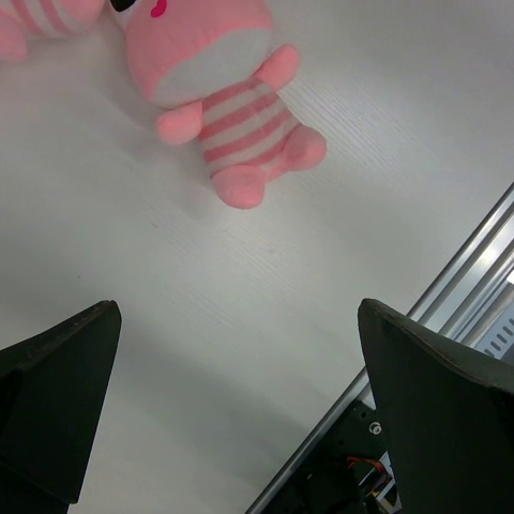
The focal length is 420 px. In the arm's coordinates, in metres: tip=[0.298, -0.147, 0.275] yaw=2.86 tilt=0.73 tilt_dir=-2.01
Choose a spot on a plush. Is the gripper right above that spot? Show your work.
Plush: at (201, 61)
Where the gripper would land: (203, 237)
Error right in the picture ~ -0.002 m
Error up in the picture ~ 0.135 m
Picture right, in the arm's axes = (cos(yaw), sin(yaw)) = (cos(2.86), sin(2.86)) = (-0.961, 0.278)
Picture up, in the arm's axes = (-sin(yaw), cos(yaw)) = (-0.278, -0.961)
Move = error right * picture right + error up * picture up = -0.002 * (-0.961, 0.278) + 0.135 * (-0.278, -0.961) = (-0.036, -0.130) m
Goal = tip + move = (0.298, -0.147) + (-0.036, -0.130) = (0.262, -0.277) m
Distance to move = sqrt((-0.036)**2 + (-0.130)**2) = 0.135 m
Lined up (within 0.02 m)? 0.135 >= 0.02, so no
